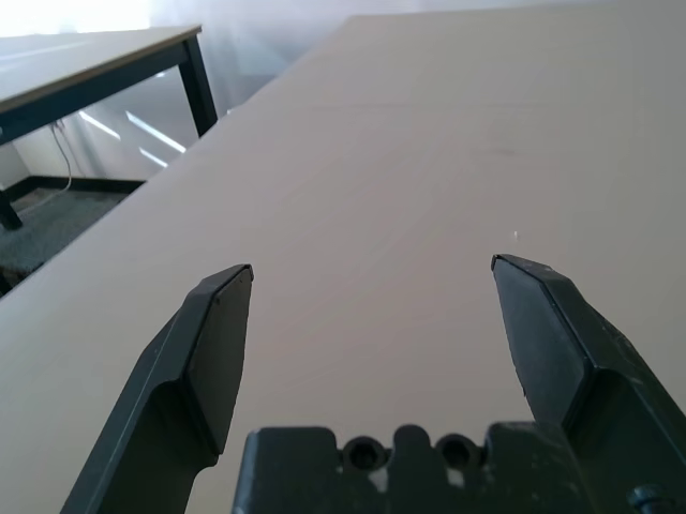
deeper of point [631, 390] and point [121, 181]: point [121, 181]
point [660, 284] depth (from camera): 23.5 centimeters
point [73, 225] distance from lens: 190.9 centimeters
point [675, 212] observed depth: 29.1 centimeters
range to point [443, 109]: 48.6 centimeters
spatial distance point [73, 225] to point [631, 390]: 224.4 centimeters
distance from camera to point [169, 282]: 26.9 centimeters
